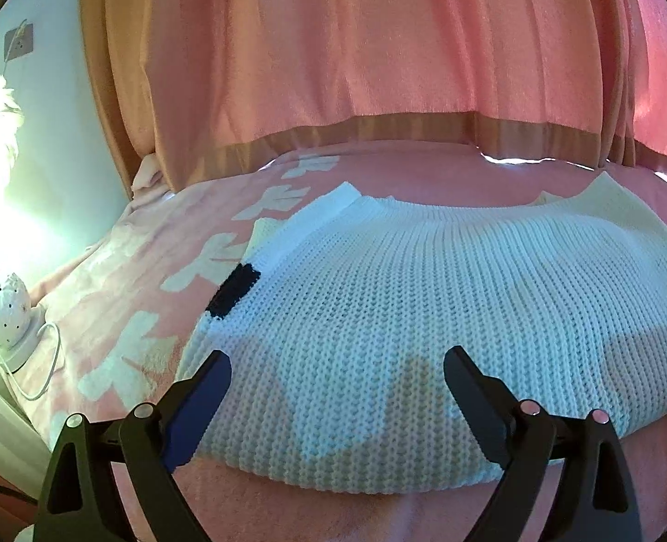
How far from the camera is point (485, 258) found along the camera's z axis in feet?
0.62

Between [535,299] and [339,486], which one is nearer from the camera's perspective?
[339,486]

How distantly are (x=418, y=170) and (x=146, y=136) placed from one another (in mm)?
525

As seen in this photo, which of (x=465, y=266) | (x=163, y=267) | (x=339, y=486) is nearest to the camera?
(x=339, y=486)

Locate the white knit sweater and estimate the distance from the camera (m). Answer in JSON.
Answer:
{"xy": [428, 302], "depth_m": 0.170}

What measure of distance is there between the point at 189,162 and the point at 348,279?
1.522 ft

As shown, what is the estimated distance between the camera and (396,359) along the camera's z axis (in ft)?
0.48

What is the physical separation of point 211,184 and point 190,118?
143 mm

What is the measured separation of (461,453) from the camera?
0.10 meters

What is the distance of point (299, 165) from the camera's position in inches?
20.59

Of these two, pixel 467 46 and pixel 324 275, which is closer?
pixel 324 275

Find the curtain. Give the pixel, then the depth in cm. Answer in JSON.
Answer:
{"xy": [359, 62], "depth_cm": 38.1}

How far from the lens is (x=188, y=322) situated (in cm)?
23.1

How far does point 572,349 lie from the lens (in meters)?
0.11

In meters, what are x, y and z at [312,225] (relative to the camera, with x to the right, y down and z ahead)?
(-0.019, -0.041, 0.253)

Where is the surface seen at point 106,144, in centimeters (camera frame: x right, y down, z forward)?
(-54.4, -30.1, 46.3)

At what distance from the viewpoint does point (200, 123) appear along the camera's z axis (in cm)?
44.5

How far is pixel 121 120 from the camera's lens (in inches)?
17.29

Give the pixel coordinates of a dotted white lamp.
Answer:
[6,302]

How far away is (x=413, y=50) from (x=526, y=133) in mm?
234
